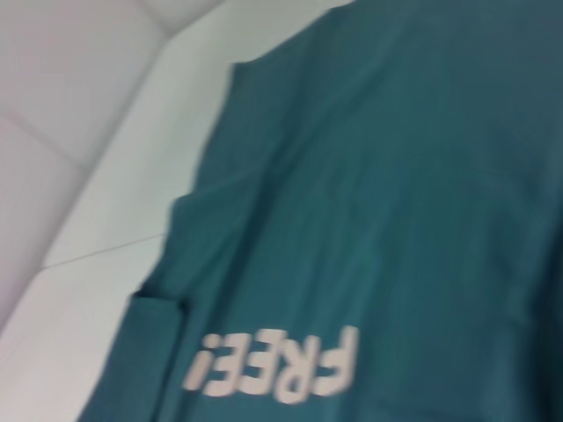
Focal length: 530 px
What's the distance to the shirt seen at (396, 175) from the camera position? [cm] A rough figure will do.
44 cm.
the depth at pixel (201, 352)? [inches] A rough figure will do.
19 in.
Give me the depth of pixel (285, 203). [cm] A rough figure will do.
52 cm.
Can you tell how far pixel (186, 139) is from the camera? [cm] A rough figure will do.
80 cm.
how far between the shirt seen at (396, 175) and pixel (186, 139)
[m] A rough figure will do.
0.44 m.
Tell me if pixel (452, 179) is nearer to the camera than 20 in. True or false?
True.
